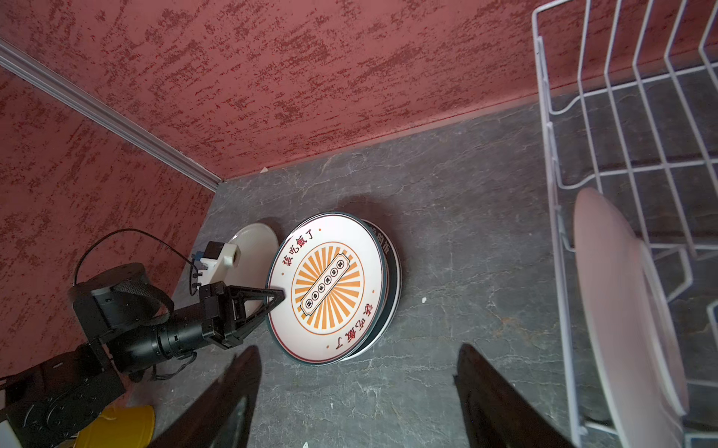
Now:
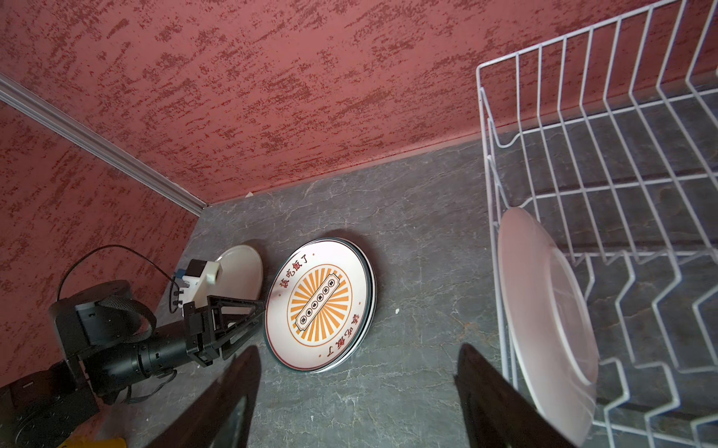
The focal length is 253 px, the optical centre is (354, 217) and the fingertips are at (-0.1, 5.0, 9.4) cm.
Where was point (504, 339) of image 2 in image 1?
[566, 340]
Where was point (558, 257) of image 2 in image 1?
[643, 251]
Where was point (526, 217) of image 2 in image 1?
[600, 201]
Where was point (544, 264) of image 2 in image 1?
[632, 259]
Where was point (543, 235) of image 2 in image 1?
[623, 224]
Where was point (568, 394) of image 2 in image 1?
[657, 418]
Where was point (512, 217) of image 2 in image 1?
[585, 201]
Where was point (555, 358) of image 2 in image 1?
[642, 375]
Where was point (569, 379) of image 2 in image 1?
[658, 401]
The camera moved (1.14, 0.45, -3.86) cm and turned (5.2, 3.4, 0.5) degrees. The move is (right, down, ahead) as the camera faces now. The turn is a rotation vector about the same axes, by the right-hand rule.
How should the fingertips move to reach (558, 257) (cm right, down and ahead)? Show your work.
Match in image 1: (643, 251)
Lens distortion: small
Without the rotation = (643, 251) rotated by (-5.2, -3.4, -0.5) degrees = (615, 269)
Parallax in x = 615 - 558 = 57 px
Pixels from centre = 615 - 354 = 261 px
Depth = (focal length * move right - pixels from centre * move ahead) / parallax = (253 * 1.14 - 261 * (-3.86)) / 57 = (288.42 - (-1007.46)) / 57 = 1295.88 / 57 = 22.7 cm
Right of the camera ≈ 18.3 cm
Down from the camera ≈ 3.4 cm
From the fingertips = (right, down, depth) - fingertips = (18.3, 3.4, 22.7) - (-0.1, 5.0, 9.4) = (18.4, -1.6, 13.3) cm
Between the fingers? no
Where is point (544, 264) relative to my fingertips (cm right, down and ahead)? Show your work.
Match in image 1: (632, 259)
Lens distortion: small
Without the rotation = (632, 259) rotated by (-5.2, -3.4, -0.5) degrees = (606, 277)
Parallax in x = 606 - 544 = 62 px
Pixels from centre = 606 - 354 = 252 px
Depth = (focal length * move right - pixels from centre * move ahead) / parallax = (253 * 1.14 - 252 * (-3.86)) / 62 = (288.42 - (-972.72)) / 62 = 1261.14 / 62 = 20.3 cm
Right of the camera ≈ 15.3 cm
Down from the camera ≈ 3.5 cm
From the fingertips = (right, down, depth) - fingertips = (15.3, 3.5, 20.3) - (-0.1, 5.0, 9.4) = (15.4, -1.5, 10.9) cm
Between the fingers? no
